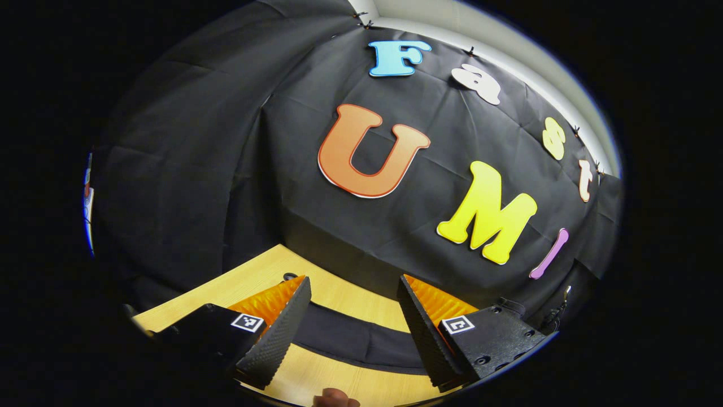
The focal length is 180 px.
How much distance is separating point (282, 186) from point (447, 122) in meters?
0.60

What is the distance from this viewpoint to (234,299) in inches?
11.30

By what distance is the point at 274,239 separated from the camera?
0.66 meters

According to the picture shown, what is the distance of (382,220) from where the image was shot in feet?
1.76

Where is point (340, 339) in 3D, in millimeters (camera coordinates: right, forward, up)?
(-47, 315, -355)

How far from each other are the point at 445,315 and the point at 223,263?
0.86 metres

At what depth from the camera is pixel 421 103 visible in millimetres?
489

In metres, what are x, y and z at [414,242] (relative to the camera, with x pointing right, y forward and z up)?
(0.164, 0.527, -0.125)

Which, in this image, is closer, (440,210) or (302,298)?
(302,298)

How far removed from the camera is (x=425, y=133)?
49.5cm

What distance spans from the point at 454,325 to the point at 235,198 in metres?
0.75

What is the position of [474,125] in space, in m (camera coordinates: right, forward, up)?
(0.381, 0.462, 0.309)

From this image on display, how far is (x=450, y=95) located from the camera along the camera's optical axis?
468 mm

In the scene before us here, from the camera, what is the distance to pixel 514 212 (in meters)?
0.46

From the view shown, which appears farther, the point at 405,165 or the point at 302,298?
the point at 405,165

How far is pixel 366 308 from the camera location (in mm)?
492

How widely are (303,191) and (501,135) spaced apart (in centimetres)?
72.5

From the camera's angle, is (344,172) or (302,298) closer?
(302,298)

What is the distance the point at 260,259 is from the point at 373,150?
1.729 feet

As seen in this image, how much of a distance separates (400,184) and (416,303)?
1.506 feet

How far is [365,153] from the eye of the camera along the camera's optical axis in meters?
0.53
